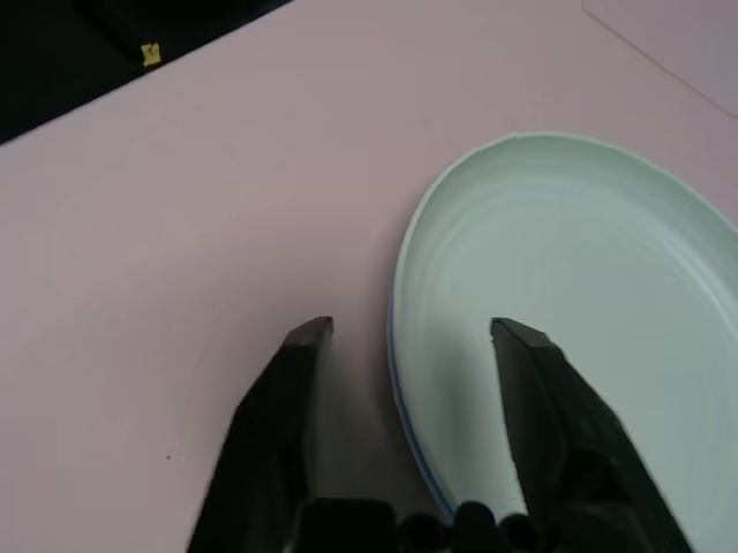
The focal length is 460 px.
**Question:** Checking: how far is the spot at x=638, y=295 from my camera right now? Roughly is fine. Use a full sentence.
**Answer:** Along the camera's viewing axis, the spot at x=638, y=295 is 0.21m out.

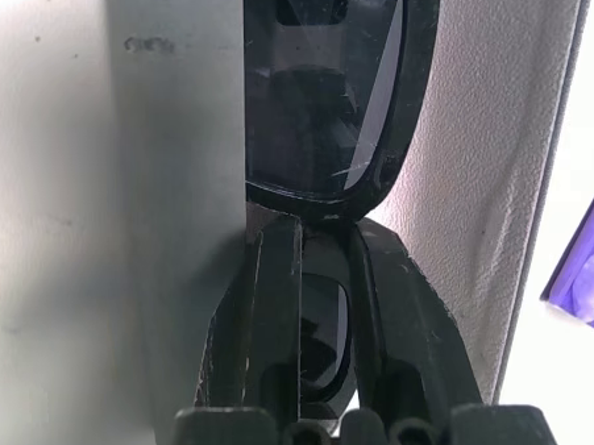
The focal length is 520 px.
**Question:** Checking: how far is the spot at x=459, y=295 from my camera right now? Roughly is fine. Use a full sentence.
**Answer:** Along the camera's viewing axis, the spot at x=459, y=295 is 0.15m out.

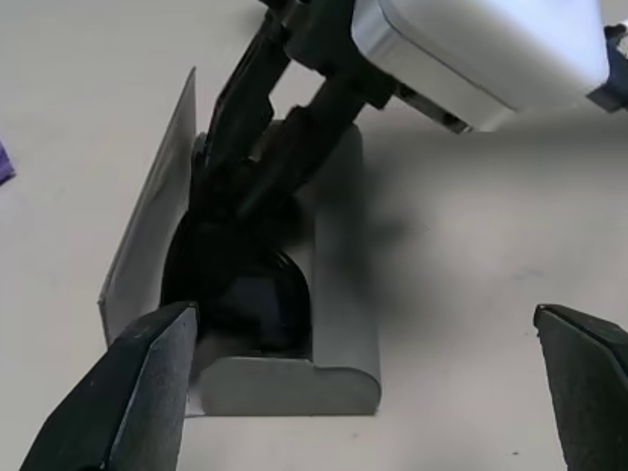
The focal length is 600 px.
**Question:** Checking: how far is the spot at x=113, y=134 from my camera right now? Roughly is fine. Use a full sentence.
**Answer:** Along the camera's viewing axis, the spot at x=113, y=134 is 0.34m out.

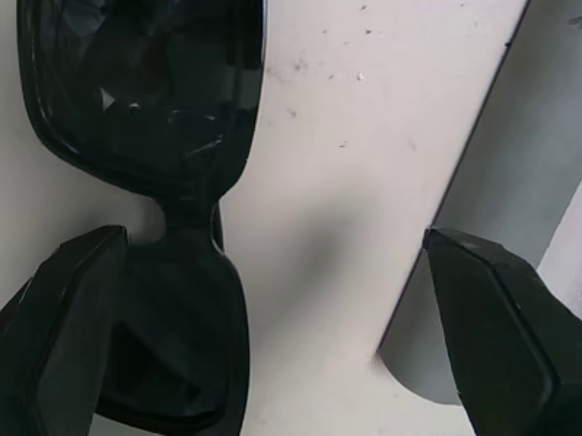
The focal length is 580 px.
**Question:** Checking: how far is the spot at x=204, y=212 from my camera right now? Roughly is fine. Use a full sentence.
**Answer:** Along the camera's viewing axis, the spot at x=204, y=212 is 0.12m out.

